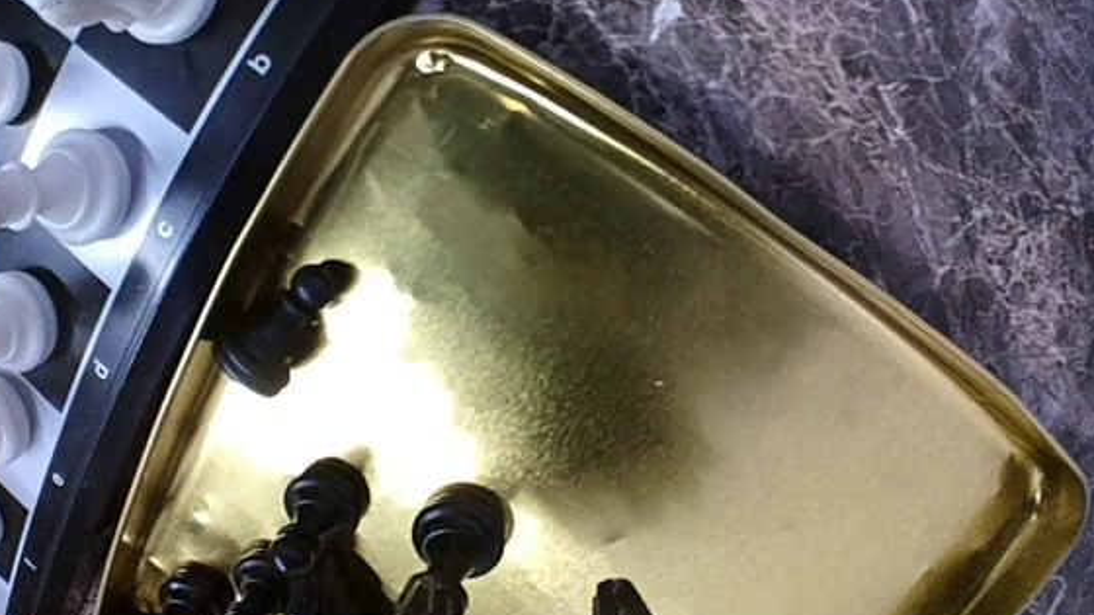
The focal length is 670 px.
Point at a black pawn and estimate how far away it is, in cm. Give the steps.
Location: (278, 336)
Edges: (234, 379), (355, 270)
Span in the image = √((355 − 234)² + (379 − 270)²) = 163 px
Real span ≈ 2.8 cm
Distance from the camera = focal length × real span / span in the image = 670 × 2.8 / 163 = 11.5 cm
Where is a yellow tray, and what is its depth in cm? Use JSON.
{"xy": [579, 328], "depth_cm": 11.4}
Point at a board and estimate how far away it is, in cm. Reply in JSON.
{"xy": [206, 112], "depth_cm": 9.6}
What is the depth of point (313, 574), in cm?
11.7
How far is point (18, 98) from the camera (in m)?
0.094
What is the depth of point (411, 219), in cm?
11.2
